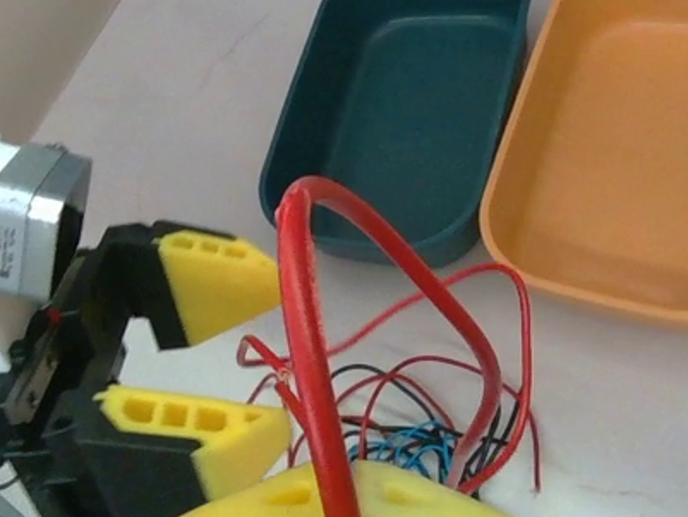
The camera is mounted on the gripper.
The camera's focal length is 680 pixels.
Operator: If I drew a straight line from the point at (481, 115) to the point at (531, 409), how long would it be in cm? Tell me briefly.
Robot: About 22.0 centimetres.
Operator: If I drew a straight line from the point at (33, 160) to the point at (174, 45), how long would it be in cm? Tell me briefly.
Robot: About 49.3 centimetres.
Operator: If I drew a straight line from the point at (666, 6) to the point at (115, 165), how long would it be in cm? Tell me briefly.
Robot: About 48.6 centimetres.
